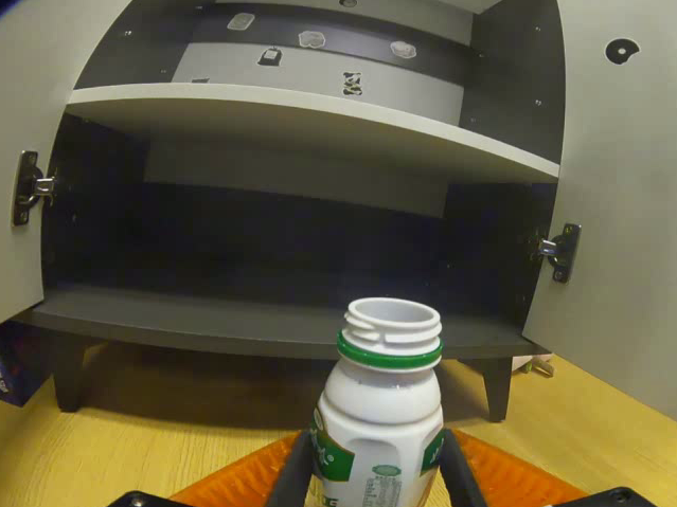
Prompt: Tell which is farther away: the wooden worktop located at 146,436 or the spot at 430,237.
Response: the spot at 430,237

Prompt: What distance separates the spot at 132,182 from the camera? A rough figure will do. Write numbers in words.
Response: forty-three centimetres

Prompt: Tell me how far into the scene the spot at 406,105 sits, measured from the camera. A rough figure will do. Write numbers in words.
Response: fifty-two centimetres

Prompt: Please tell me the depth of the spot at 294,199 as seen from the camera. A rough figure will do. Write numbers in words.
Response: fifty-one centimetres

